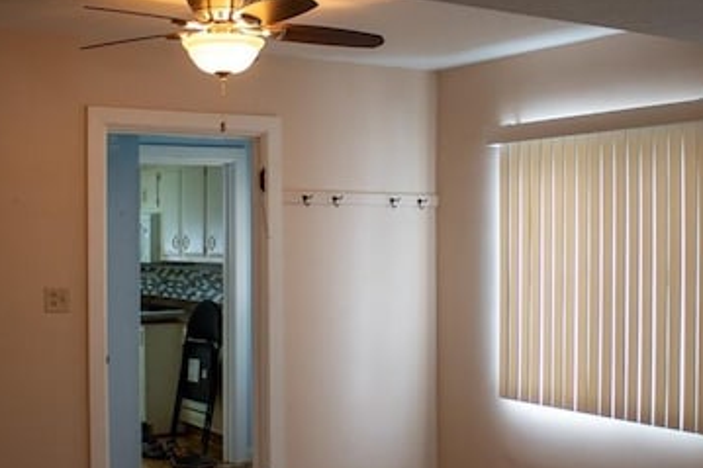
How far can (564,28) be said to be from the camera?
4164 mm

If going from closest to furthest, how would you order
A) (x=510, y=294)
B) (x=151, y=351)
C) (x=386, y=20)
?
(x=386, y=20) → (x=510, y=294) → (x=151, y=351)

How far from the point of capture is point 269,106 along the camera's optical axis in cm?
482

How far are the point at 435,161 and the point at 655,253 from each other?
1575 mm

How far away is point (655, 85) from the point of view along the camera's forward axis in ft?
13.5

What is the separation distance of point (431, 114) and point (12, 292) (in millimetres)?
2386

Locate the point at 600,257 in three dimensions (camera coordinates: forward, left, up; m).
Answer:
(4.30, -1.11, -0.11)

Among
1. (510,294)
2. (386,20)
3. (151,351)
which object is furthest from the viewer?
(151,351)

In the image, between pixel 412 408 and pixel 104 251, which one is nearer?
pixel 104 251

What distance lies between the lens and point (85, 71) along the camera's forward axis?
172 inches

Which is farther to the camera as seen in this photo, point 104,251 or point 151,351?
point 151,351

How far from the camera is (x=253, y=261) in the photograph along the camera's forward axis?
4926 millimetres

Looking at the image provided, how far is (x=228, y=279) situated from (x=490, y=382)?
2118 mm

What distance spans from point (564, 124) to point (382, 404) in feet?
5.82

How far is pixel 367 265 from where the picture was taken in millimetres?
5103

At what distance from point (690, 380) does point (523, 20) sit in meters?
1.62

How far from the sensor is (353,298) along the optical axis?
5062 mm

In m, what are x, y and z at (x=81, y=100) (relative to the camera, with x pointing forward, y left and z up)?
(4.37, 1.22, 0.60)

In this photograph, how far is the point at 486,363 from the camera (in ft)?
16.4

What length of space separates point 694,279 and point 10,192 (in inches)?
114

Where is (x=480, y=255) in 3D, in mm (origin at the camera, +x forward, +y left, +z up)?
(5036, -674, -113)

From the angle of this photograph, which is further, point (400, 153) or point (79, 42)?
point (400, 153)

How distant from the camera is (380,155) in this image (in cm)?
514
